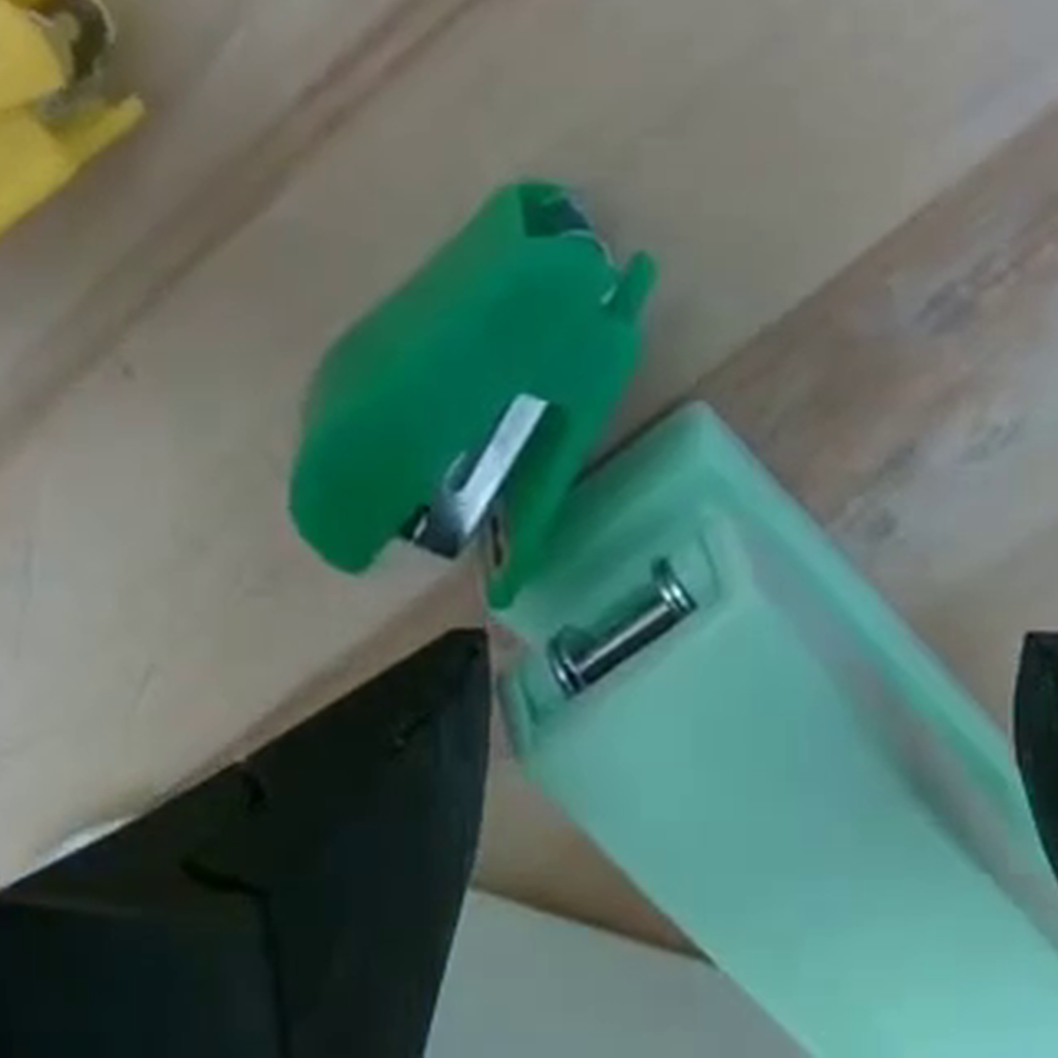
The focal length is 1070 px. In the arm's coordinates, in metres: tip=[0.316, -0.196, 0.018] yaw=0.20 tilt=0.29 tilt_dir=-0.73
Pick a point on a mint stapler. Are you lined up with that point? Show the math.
Mint stapler: at (813, 770)
Going straight down, the gripper lands at: (747, 663)
Error right in the image ≈ 0.002 m
Error up in the image ≈ 0.003 m
Image right, in the arm's axes = (cos(yaw), sin(yaw)) = (cos(0.20), sin(0.20)) = (0.980, 0.199)
Image up, in the arm's axes = (-sin(yaw), cos(yaw)) = (-0.199, 0.980)
Move = error right × image right + error up × image up = 0.002 × (0.980, 0.199) + 0.003 × (-0.199, 0.980) = (0.001, 0.003) m
Goal = tip + move = (0.316, -0.196) + (0.001, 0.003) = (0.317, -0.193) m
Length of the move = √(0.001² + 0.003²) = 0.003 m
Lined up (within 0.02 m)? 0.003 < 0.02, so yes
